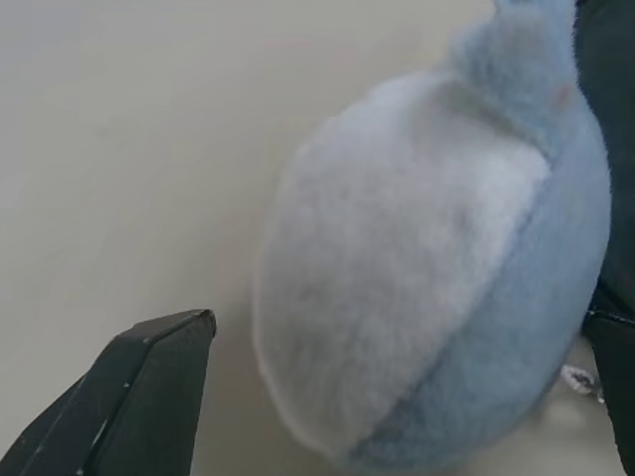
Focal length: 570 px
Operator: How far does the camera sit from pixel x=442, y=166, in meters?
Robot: 0.077 meters
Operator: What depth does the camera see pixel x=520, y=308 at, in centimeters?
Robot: 7.4 centimeters
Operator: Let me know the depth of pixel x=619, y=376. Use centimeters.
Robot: 8.6 centimeters
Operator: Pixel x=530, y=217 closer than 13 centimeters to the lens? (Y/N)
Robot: Y
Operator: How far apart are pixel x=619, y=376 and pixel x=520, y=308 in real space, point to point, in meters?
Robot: 0.028 meters
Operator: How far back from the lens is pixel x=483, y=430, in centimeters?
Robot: 7.6 centimeters
